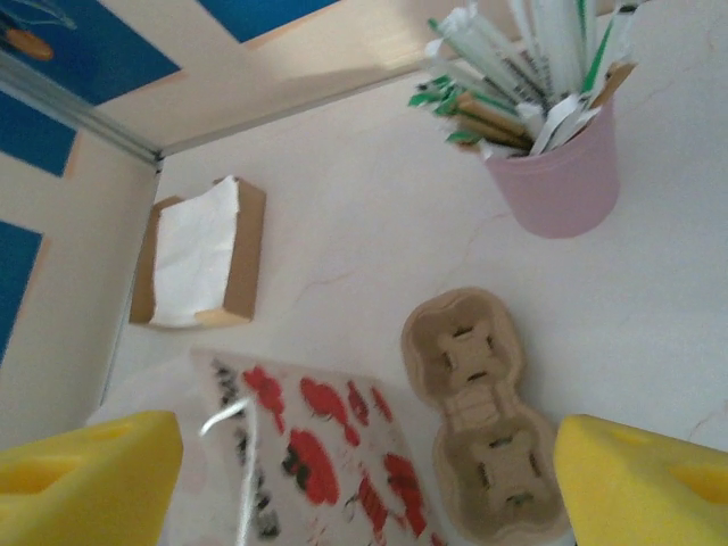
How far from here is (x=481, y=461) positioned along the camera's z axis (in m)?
0.402

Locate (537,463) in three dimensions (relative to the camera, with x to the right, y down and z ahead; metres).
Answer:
(0.148, 0.161, 0.374)

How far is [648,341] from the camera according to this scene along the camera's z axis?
385 millimetres

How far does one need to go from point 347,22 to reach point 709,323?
0.519 meters

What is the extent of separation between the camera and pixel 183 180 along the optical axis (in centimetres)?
82.4

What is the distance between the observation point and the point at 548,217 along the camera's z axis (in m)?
0.410

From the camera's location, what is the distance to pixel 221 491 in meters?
0.242

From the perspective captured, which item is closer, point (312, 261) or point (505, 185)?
point (505, 185)

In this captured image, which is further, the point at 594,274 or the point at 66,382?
the point at 66,382

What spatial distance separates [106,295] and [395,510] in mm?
731

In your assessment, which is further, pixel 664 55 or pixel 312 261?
pixel 312 261

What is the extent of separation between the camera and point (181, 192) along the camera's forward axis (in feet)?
2.682

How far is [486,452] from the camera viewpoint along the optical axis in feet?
1.321

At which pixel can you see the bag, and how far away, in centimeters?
(317, 455), 32.3 centimeters

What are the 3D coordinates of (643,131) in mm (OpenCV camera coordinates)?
(280, -141, 440)

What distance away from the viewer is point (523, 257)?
0.462 metres

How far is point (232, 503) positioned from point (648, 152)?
18.34 inches

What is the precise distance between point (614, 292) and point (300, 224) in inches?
15.88
